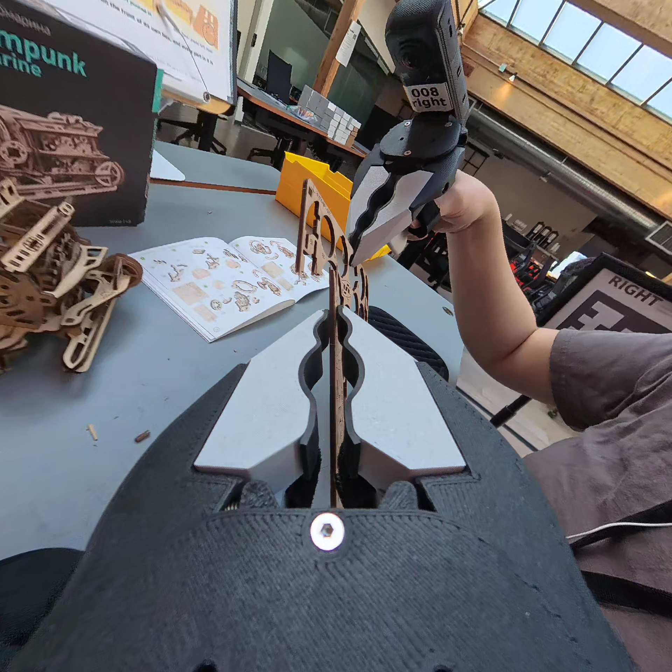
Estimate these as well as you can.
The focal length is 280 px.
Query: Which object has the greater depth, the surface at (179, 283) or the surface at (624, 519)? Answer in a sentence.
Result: From the camera's viewpoint, the farther of the surface at (179, 283) and the surface at (624, 519) is the surface at (179, 283).
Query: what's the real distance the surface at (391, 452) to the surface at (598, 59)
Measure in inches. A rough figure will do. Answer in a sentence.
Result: A straight line from the surface at (391, 452) to the surface at (598, 59) would be 315 inches long.
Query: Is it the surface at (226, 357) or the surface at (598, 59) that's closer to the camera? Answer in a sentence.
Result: Of the surface at (226, 357) and the surface at (598, 59), the lower depth value goes to the surface at (226, 357).
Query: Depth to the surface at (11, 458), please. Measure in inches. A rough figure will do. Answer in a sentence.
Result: The camera depth at the surface at (11, 458) is 6 inches.
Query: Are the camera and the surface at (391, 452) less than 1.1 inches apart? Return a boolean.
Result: False
